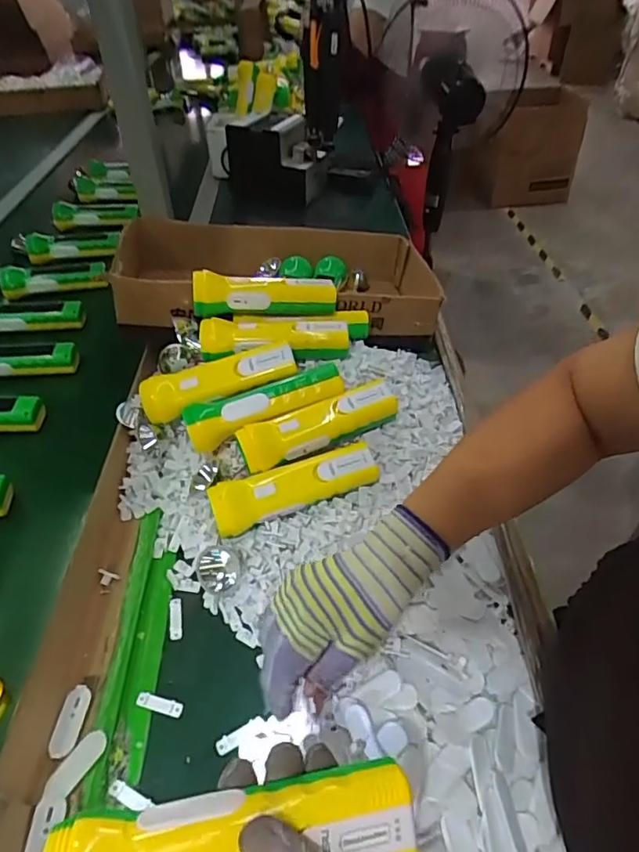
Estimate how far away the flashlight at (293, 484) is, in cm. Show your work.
Edges: (212, 514), (378, 466)
Physical size ≈ 16.7 cm
Size in the image = √((378 - 212)² + (514 - 466)²) = 173 px
Focal length ≈ 540 px
Distance from the camera = focal length · physical size / size in the image = 540 · 16.7 / 173 = 52.1 cm
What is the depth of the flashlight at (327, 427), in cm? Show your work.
Edges: (242, 453), (397, 397)
Physical size ≈ 16.6 cm
Size in the image = √((397 - 242)² + (453 - 397)²) = 165 px
Distance from the camera = focal length · physical size / size in the image = 540 · 16.6 / 165 = 54.3 cm
